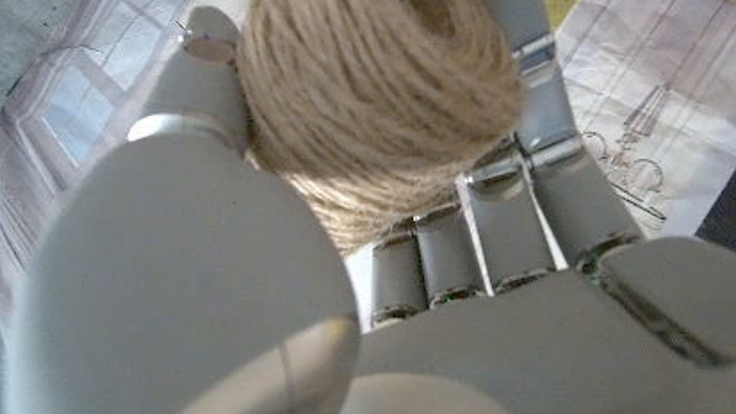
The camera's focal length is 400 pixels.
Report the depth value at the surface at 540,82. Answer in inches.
4.1 inches

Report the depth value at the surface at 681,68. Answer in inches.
14.5 inches

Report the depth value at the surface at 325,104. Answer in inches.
3.2 inches

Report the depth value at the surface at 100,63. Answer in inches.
27.4 inches

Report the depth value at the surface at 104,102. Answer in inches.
26.2 inches

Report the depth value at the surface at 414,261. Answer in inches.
5.0 inches

